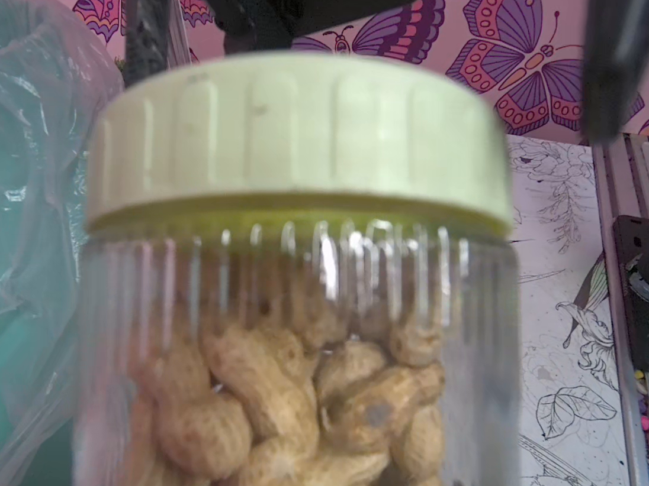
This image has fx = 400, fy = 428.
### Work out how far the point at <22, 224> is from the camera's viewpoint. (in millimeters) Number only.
156

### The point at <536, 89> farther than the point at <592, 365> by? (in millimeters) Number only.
279

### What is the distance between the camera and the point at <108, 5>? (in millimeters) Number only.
652

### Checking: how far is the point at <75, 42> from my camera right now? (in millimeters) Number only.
184

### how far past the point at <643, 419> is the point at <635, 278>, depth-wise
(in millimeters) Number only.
85

